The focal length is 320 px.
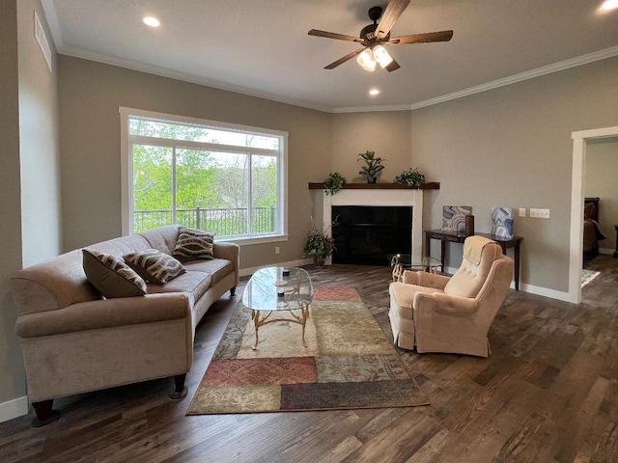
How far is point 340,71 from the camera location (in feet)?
14.1

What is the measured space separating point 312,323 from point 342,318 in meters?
0.36

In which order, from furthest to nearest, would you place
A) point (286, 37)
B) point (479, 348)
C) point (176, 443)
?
point (286, 37) > point (479, 348) > point (176, 443)

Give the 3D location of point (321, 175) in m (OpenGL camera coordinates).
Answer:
(0.23, 1.10, -6.23)

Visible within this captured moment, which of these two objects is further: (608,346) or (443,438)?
(608,346)

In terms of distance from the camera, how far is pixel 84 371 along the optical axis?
1.92 m

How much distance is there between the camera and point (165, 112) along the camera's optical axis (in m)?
4.46

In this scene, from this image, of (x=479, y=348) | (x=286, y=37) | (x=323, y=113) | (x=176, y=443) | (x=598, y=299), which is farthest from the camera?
(x=323, y=113)

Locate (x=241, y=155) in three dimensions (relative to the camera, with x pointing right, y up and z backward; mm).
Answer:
(-1125, 1271, -5375)

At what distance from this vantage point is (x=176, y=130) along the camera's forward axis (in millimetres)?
4660

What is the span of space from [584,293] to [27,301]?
19.7 feet

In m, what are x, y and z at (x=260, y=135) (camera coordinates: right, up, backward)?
(-0.84, 1.65, -5.49)

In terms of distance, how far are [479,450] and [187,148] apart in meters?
4.74

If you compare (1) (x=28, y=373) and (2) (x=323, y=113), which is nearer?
(1) (x=28, y=373)

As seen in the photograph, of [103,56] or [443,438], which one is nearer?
[443,438]

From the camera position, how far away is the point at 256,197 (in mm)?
5590

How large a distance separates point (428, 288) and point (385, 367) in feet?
3.60

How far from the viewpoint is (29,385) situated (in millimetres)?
1841

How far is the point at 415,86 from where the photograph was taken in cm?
490

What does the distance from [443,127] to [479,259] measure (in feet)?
11.6

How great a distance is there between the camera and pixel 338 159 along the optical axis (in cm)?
632

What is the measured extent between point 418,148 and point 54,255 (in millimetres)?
5649

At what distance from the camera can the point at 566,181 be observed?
160 inches
